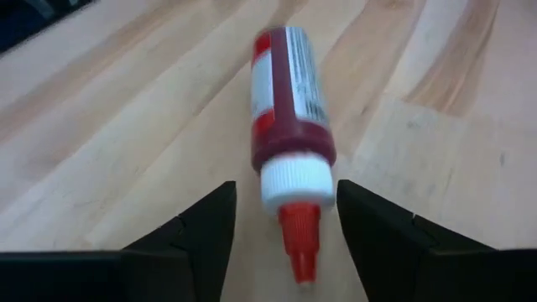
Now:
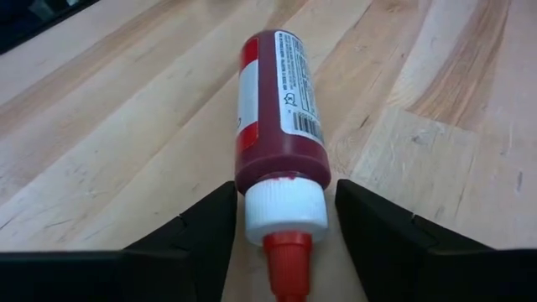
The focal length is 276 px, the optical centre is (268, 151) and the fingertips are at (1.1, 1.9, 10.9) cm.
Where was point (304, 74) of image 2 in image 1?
[312, 66]
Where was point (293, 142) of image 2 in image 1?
[304, 125]
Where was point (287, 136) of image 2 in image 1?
[299, 119]
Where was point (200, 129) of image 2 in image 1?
[212, 119]
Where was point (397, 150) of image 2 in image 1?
[394, 134]
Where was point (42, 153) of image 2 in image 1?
[59, 146]
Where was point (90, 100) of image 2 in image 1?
[103, 93]
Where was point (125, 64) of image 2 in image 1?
[138, 56]
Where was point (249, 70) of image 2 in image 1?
[263, 63]
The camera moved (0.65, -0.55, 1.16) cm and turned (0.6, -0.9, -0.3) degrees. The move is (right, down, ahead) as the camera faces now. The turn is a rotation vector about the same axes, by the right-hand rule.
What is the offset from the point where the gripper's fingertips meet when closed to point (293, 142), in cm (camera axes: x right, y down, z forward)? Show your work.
In image 1: (304, 125)
Lens distortion: small
With the camera's turn undone = (304, 125) rotated by (-0.6, 0.9, 0.3) degrees = (309, 128)
Shift in x = 309 - 293 = 16 px
Pixels from centre = 309 - 268 = 41 px
Depth = (focal length · move right - pixels from centre · move ahead) / shift = (276 · 0.65 - 41 · 1.16) / 16 = (179.4 - 47.56) / 16 = 131.84 / 16 = 8.2 cm
Right of the camera = (x - centre x) · depth / focal length = (293 - 268) · 8.2 / 276 = 0.7 cm
Down from the camera = (y - centre y) · depth / focal length = (142 - 151) · 8.2 / 276 = -0.3 cm
From the fingertips = (right, down, depth) - fingertips = (0.7, -0.3, 8.2) - (1.1, 1.9, 10.9) = (-0.4, -2.2, -2.7) cm
Is that point where the fingertips would close? no
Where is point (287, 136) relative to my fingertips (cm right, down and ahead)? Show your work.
In image 1: (299, 119)
Lens distortion: small
With the camera's turn undone = (299, 119) rotated by (-0.6, 0.9, 0.3) degrees = (304, 122)
Shift in x = 304 - 287 = 17 px
Pixels from centre = 304 - 268 = 36 px
Depth = (focal length · move right - pixels from centre · move ahead) / shift = (276 · 0.65 - 36 · 1.16) / 17 = (179.4 - 41.76) / 17 = 137.64 / 17 = 8.1 cm
Right of the camera = (x - centre x) · depth / focal length = (287 - 268) · 8.1 / 276 = 0.6 cm
Down from the camera = (y - centre y) · depth / focal length = (136 - 151) · 8.1 / 276 = -0.4 cm
From the fingertips = (right, down, depth) - fingertips = (0.6, -0.4, 8.1) - (1.1, 1.9, 10.9) = (-0.5, -2.3, -2.8) cm
Is that point where the fingertips would close? no
